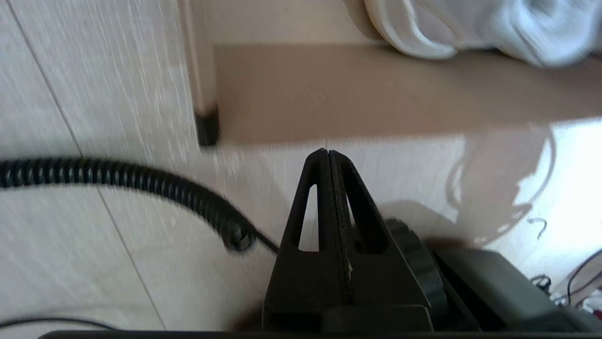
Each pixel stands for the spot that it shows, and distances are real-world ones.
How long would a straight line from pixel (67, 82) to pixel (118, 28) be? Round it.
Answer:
5 cm
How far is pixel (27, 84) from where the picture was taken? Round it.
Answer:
19 cm
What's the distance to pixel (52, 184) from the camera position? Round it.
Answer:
22 cm
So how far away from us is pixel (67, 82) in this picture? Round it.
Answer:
20 cm
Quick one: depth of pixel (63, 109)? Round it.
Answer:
21 cm
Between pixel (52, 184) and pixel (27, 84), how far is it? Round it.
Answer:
7 cm
